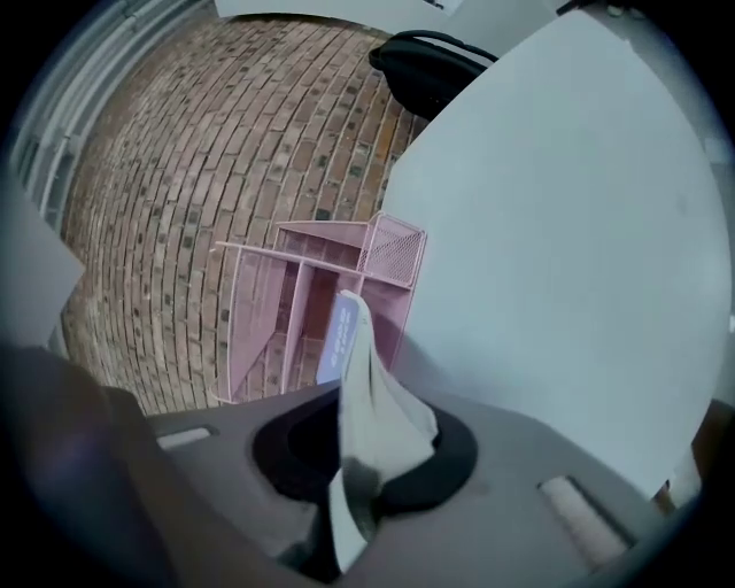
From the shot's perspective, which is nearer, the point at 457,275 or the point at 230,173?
the point at 457,275

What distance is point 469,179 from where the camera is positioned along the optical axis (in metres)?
0.174

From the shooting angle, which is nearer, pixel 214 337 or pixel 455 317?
pixel 455 317

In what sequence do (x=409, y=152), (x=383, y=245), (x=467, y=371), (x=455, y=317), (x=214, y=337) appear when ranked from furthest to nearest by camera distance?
1. (x=214, y=337)
2. (x=409, y=152)
3. (x=383, y=245)
4. (x=455, y=317)
5. (x=467, y=371)

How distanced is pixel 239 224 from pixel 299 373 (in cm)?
51.5

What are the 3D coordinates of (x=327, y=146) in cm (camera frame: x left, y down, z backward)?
(12.5, -47.3, -45.0)

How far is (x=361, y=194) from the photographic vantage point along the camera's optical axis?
0.502 m

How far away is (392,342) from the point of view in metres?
0.272

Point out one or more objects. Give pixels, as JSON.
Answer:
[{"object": "notebook", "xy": [345, 333]}, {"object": "organizer", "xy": [287, 310]}]

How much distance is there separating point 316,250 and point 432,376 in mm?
448

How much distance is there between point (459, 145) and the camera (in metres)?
0.192

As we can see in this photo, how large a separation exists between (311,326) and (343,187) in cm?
44.6

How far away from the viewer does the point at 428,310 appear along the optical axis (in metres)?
0.213

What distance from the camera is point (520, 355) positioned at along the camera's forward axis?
3.83 inches

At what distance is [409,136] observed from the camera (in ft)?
1.644

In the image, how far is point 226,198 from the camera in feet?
1.307

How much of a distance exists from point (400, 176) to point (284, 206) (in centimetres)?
34.1

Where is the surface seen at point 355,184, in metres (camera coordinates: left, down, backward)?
(0.036, -0.346, -0.492)
